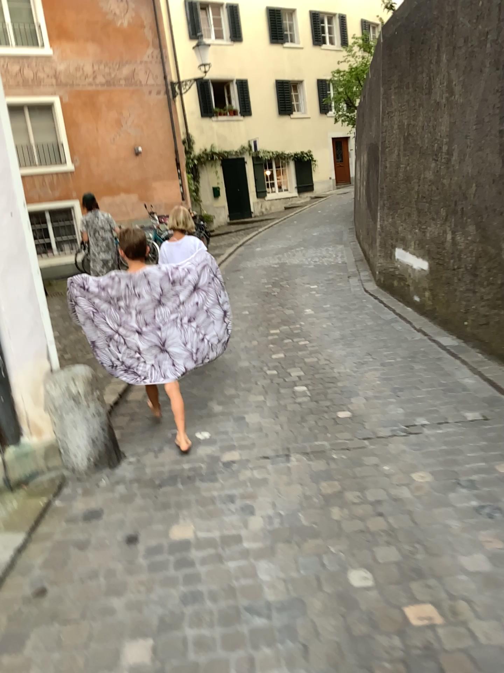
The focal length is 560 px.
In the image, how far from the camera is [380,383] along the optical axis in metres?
3.79

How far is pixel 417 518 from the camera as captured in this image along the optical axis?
2316 millimetres

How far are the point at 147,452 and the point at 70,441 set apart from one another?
17.2 inches

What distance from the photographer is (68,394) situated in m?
2.87

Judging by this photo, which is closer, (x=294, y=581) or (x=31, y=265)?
(x=294, y=581)

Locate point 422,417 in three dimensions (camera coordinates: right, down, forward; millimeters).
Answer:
(980, 481, 3215)

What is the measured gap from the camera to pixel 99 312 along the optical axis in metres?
3.08

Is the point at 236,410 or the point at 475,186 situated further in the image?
the point at 475,186

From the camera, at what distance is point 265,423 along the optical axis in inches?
133

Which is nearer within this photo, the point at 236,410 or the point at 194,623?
the point at 194,623

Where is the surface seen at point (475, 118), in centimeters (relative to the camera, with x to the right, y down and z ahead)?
(157, -152, 393)

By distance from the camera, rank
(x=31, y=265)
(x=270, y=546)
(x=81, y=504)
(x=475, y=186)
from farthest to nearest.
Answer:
(x=475, y=186), (x=31, y=265), (x=81, y=504), (x=270, y=546)

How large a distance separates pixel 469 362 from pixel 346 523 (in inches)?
81.3

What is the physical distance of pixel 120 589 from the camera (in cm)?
207

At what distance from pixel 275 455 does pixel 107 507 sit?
0.90 m

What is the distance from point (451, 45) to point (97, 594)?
14.4ft

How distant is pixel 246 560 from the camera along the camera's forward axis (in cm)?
216

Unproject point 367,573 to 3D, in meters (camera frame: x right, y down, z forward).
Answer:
(0.42, 0.87, 2.04)

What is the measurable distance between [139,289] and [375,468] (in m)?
1.55

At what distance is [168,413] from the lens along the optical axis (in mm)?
3613

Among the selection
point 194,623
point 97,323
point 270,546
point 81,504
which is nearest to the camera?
point 194,623

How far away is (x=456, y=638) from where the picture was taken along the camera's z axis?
1.73 metres

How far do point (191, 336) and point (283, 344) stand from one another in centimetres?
180
